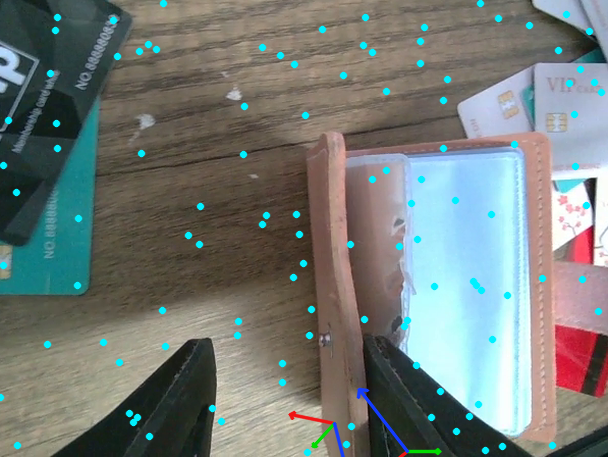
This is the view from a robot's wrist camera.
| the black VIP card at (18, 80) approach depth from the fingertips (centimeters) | 6 |
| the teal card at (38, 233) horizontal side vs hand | left |
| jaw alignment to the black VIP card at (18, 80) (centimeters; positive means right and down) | -9, -6 |
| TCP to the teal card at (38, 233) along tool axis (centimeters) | 4 |
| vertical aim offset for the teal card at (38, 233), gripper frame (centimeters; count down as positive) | -1 |
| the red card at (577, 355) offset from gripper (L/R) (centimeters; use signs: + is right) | +15 |
